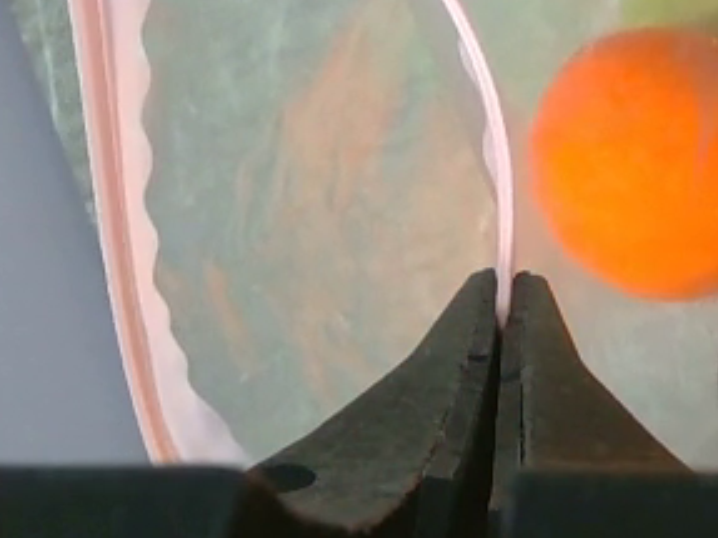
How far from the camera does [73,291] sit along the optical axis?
2.482 ft

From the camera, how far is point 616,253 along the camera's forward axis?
0.16 m

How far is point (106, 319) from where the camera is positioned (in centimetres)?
77.1

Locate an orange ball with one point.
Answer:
(674, 163)

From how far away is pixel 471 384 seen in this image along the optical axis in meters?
0.10

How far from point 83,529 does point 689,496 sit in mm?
20

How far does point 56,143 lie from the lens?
0.76 metres

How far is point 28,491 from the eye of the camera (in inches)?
1.47

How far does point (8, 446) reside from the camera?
719mm

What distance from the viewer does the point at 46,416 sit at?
2.417ft

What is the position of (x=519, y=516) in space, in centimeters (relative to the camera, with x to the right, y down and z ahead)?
(0.6, 0.9, 3.4)

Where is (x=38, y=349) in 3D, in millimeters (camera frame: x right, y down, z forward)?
(-217, 53, 736)
